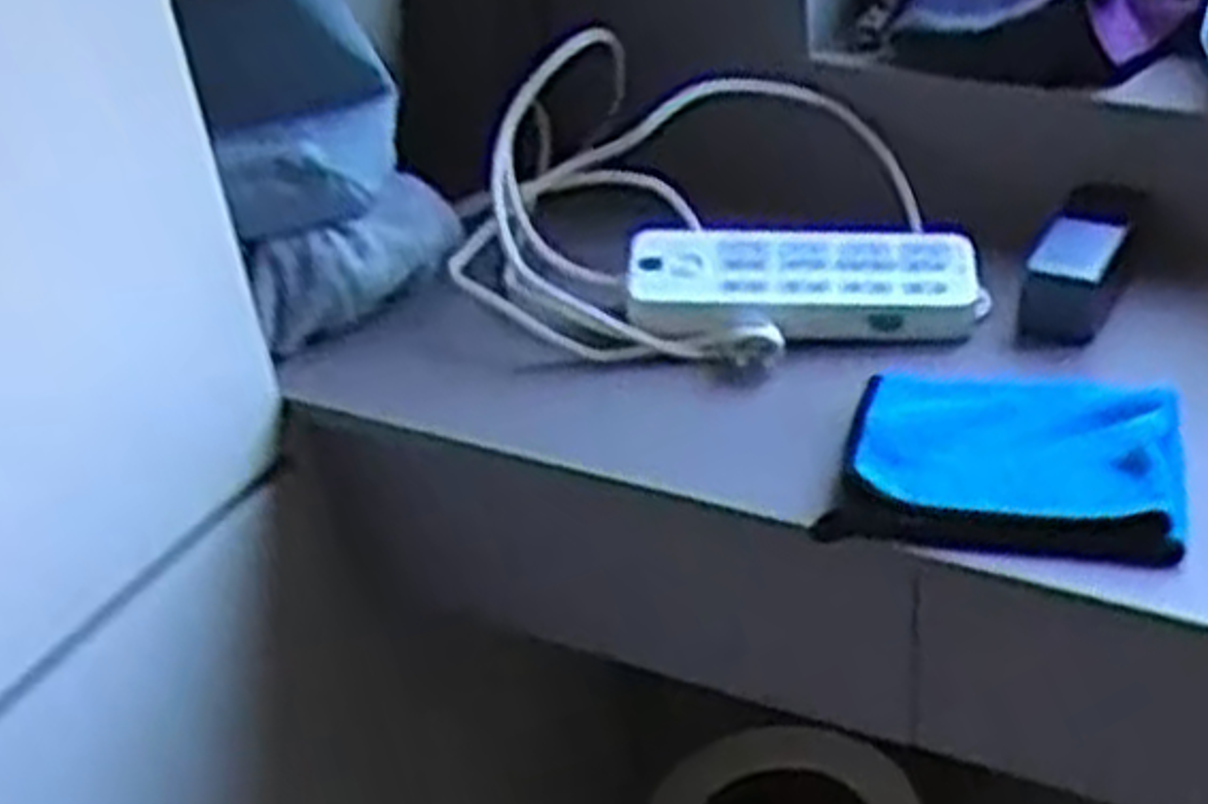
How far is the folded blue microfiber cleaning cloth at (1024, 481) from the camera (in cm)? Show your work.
Endpoints: (844, 451), (1186, 479)
True span ~ 19.5 cm
Span in the image = sqrt((1186 - 844)**2 + (479 - 451)**2) = 343 px
Focal length ~ 1610 px
Depth = focal length * true span / span in the image = 1610 * 19.5 / 343 = 91.5 cm
